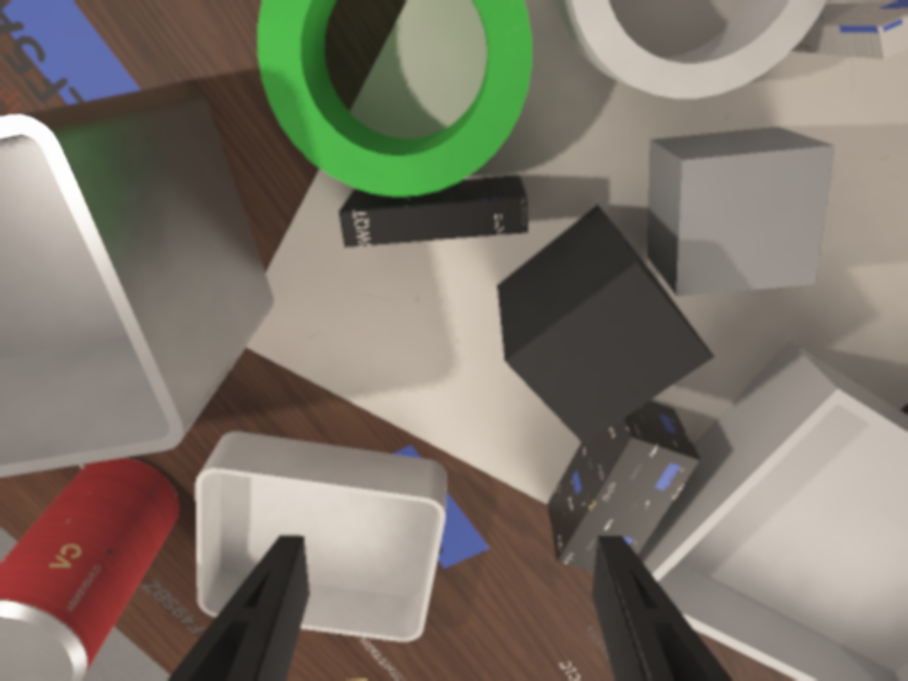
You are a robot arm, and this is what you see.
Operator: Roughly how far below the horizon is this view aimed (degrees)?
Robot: 64
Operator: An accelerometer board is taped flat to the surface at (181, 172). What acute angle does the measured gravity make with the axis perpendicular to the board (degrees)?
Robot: 90
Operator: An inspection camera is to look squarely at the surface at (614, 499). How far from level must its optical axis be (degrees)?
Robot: 90
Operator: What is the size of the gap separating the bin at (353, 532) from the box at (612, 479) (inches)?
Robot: 2.6
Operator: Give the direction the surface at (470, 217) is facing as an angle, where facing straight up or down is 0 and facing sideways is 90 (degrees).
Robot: 0
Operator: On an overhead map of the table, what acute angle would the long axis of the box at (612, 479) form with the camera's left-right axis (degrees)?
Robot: 69
